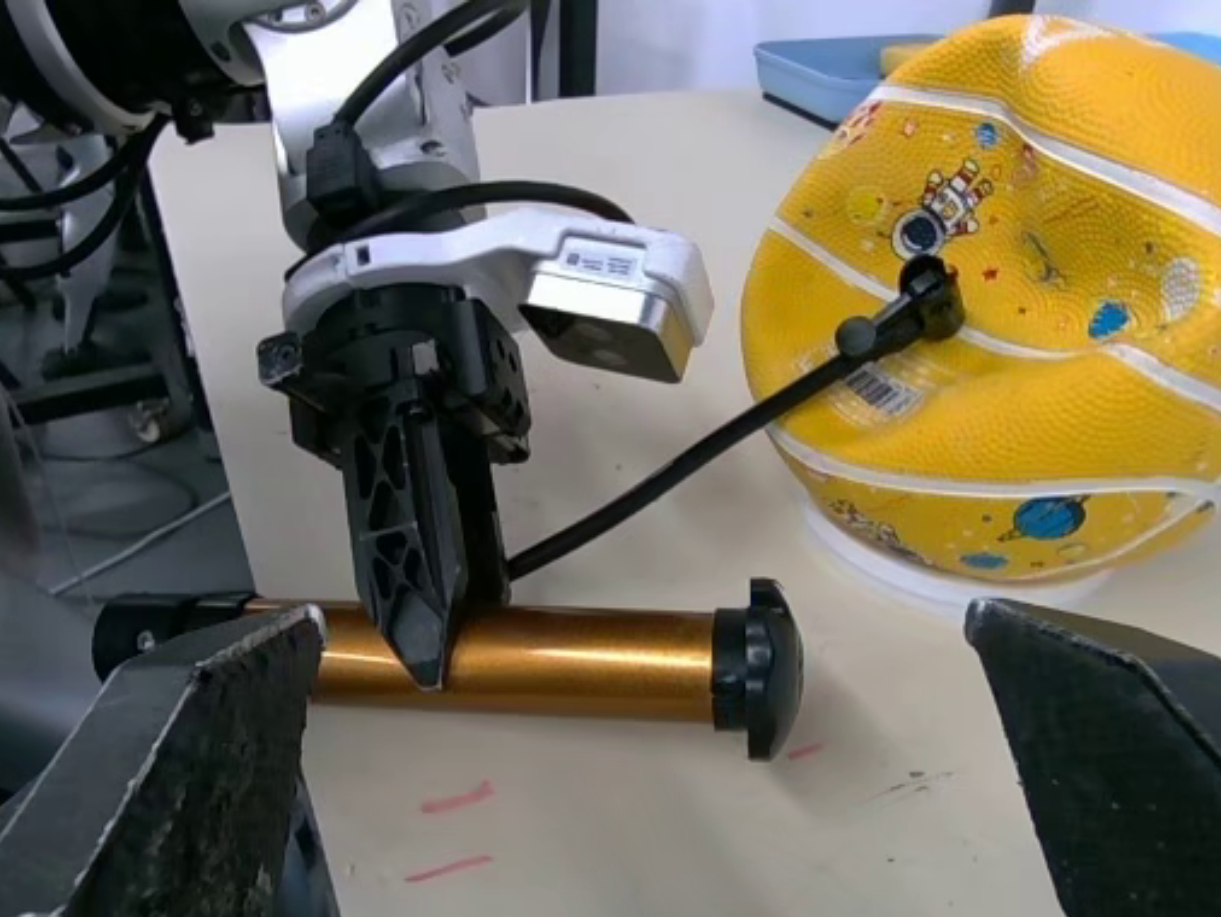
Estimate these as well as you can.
### Along the horizontal axis of the image, is the black end cap at 758,645 left or right of the copper tube?
Right

### Estimate the width of the black end cap at 758,645: is it below 0.011m?
No

